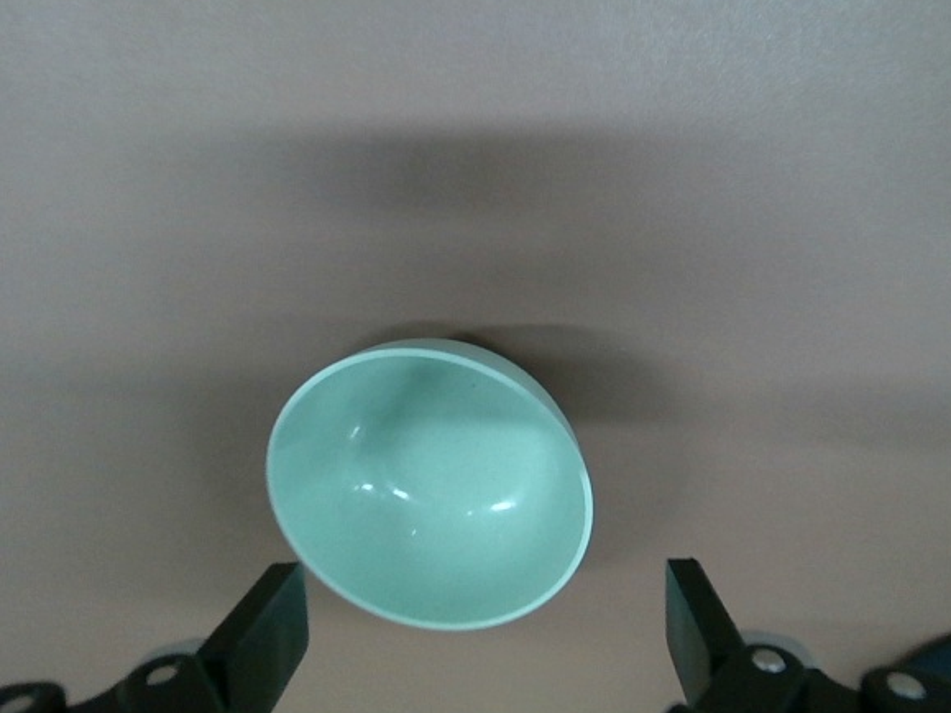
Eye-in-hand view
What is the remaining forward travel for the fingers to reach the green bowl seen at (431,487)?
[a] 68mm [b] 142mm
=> b
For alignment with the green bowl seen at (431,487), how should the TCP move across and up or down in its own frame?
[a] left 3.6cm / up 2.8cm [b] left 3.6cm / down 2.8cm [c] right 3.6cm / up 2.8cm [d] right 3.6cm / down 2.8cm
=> b
